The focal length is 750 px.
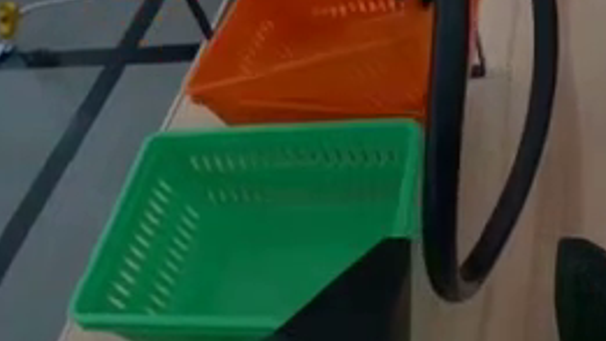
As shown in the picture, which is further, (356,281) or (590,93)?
(590,93)

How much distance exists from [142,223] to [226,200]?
4.9 centimetres

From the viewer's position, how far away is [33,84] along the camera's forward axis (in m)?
2.25

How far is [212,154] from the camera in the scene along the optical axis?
0.42 meters

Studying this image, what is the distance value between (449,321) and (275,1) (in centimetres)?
23.2

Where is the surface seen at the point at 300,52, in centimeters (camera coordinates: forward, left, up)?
(51.2, 0.0, 8.0)

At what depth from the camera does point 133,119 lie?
2004mm

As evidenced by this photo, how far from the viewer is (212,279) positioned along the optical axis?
0.45 metres

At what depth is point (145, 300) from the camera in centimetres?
41.2

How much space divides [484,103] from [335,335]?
1.468ft

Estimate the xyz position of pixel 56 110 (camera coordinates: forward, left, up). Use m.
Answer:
(2.140, 0.644, 0.164)

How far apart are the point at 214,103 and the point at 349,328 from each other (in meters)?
0.37

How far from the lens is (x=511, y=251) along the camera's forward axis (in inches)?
16.57

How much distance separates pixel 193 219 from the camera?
44.8cm

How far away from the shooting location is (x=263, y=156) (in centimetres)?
41.2

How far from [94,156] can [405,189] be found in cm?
169.6

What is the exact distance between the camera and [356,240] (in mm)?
436

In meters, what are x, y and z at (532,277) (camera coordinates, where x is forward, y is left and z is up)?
(0.407, -0.128, -0.060)

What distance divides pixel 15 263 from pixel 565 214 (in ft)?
5.23
